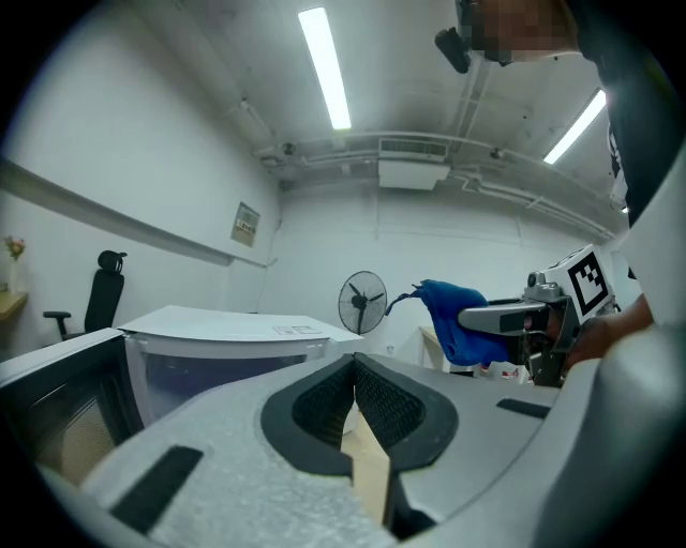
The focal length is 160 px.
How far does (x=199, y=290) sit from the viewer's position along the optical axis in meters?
1.548

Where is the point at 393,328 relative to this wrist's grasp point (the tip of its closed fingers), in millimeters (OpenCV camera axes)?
(633, 699, 2031)

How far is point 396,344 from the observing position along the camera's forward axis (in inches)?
82.48

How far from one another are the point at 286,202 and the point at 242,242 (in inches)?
47.70

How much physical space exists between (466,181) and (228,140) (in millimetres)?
3275

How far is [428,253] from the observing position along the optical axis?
7.341 feet

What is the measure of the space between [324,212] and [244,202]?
125.3 centimetres

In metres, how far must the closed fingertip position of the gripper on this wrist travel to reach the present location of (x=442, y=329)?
0.131

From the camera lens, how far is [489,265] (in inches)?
79.91

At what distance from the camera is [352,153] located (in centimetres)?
205.1

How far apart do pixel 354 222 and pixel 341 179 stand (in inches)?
33.24

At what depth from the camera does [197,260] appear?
1.507 metres

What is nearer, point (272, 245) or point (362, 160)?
point (362, 160)

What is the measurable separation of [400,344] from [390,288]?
0.793 metres

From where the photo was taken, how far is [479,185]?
1.827m

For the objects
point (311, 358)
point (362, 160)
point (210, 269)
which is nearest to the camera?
point (311, 358)

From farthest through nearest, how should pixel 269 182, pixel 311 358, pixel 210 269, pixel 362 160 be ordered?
1. pixel 269 182
2. pixel 362 160
3. pixel 210 269
4. pixel 311 358

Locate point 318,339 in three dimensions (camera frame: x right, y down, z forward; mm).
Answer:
(-54, 126, 293)

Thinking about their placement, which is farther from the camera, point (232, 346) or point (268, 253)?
point (268, 253)

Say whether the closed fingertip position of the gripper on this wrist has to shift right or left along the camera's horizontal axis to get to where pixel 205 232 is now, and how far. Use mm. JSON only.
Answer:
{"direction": "left", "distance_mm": 1644}

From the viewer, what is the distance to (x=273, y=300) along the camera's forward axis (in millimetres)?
2498

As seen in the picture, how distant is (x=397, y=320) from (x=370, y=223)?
151.7 cm

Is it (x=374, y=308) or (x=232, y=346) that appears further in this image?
(x=374, y=308)

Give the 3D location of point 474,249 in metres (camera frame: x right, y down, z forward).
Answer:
(1.943, -0.370, 2.114)

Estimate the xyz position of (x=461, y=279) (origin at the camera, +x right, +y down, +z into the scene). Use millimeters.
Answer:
(1655, 87, 2084)

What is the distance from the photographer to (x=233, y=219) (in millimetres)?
1858

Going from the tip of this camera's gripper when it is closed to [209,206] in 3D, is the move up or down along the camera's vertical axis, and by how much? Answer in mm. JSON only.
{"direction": "up", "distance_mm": 848}
